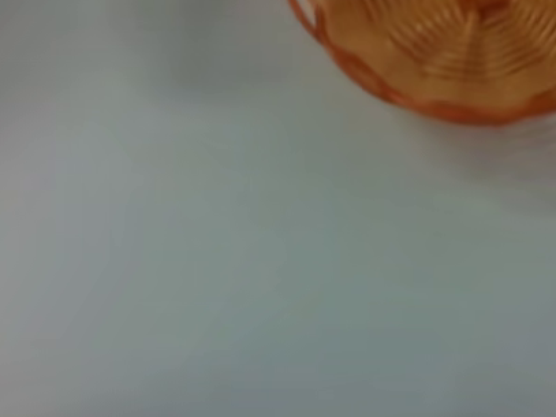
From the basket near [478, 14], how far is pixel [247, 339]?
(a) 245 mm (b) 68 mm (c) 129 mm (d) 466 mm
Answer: c
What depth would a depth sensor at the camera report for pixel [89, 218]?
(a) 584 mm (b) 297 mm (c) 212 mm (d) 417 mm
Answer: b
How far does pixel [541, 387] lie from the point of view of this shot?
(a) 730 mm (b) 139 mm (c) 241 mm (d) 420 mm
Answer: c
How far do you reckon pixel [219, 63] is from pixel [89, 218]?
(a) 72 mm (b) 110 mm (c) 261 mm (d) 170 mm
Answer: a
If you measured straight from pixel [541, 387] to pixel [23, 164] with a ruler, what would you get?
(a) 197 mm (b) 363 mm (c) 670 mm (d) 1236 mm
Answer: a
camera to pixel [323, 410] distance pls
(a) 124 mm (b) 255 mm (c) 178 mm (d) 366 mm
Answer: b
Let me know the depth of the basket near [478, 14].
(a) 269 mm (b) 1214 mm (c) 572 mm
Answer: a
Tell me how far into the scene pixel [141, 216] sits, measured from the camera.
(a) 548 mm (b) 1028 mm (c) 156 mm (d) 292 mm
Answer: d
